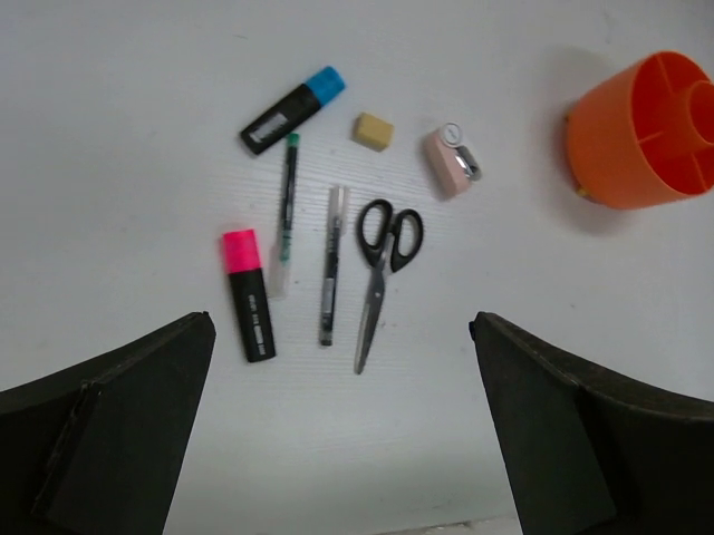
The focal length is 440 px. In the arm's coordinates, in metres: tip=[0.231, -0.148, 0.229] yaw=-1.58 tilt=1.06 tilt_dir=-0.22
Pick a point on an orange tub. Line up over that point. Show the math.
Orange tub: at (625, 145)
Going straight down, the gripper lands at: (259, 327)
Gap right in the image: about 0.325 m
Gap up in the image: about 0.168 m
Image right, in the arm's axes = (cos(yaw), sin(yaw)) = (cos(-1.58), sin(-1.58)) = (-0.009, -1.000)
Image up, in the arm's axes = (-sin(yaw), cos(yaw)) = (1.000, -0.009)
Move = gap right * image right + gap up * image up = 0.325 * (-0.009, -1.000) + 0.168 * (1.000, -0.009) = (0.165, -0.327) m
New position = tip + move = (0.231, -0.148) + (0.165, -0.327) = (0.396, -0.475) m
Length of the move = sqrt(0.165^2 + (-0.327)^2) = 0.366 m
Lined up before moving (within 0.02 m)? 0.366 >= 0.02, so no
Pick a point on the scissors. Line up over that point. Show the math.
Scissors: at (379, 268)
Going straight down, the gripper lands at: (259, 327)
Gap right in the image: about 0.108 m
Gap up in the image: about 0.053 m
Image right, in the arm's axes = (cos(yaw), sin(yaw)) = (cos(-1.58), sin(-1.58)) = (-0.009, -1.000)
Image up, in the arm's axes = (-sin(yaw), cos(yaw)) = (1.000, -0.009)
Move = gap right * image right + gap up * image up = 0.108 * (-0.009, -1.000) + 0.053 * (1.000, -0.009) = (0.052, -0.108) m
New position = tip + move = (0.231, -0.148) + (0.052, -0.108) = (0.283, -0.256) m
Length of the move = sqrt(0.052^2 + (-0.108)^2) = 0.120 m
Lined up before moving (within 0.02 m)? 0.120 >= 0.02, so no
